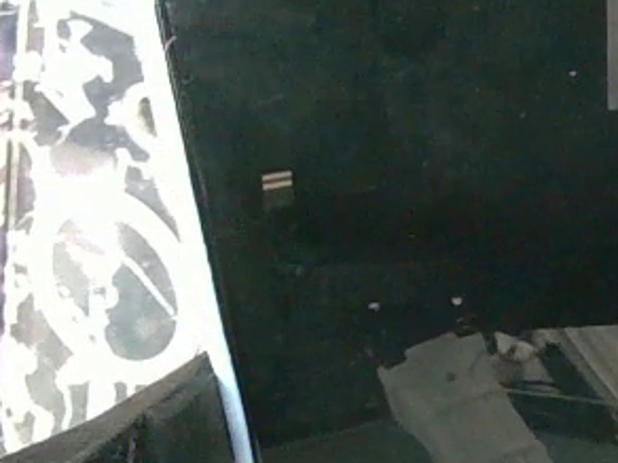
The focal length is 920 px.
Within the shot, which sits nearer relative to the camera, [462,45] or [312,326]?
[462,45]

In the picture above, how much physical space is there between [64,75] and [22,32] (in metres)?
0.014

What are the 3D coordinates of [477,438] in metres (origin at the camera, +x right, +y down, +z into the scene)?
(0.026, 0.032, 0.138)

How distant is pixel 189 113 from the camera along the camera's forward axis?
0.120 metres

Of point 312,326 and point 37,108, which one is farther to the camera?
point 37,108

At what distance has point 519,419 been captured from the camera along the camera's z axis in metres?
0.135

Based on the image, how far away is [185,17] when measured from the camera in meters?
0.114

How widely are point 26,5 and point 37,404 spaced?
0.117 metres

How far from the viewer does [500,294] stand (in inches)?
5.04

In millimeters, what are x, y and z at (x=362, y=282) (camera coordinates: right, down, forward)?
(8, 7, 130)

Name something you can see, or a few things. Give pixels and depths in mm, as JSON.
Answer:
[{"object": "pale blue phone case", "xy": [195, 282], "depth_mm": 131}]

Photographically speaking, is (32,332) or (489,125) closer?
(489,125)

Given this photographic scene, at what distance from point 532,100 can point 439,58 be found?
0.013m

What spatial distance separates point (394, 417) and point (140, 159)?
0.411ft

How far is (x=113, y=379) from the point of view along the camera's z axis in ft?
0.894

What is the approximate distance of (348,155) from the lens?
121 mm

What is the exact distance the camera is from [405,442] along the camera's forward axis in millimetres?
140

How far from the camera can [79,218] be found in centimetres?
26.0
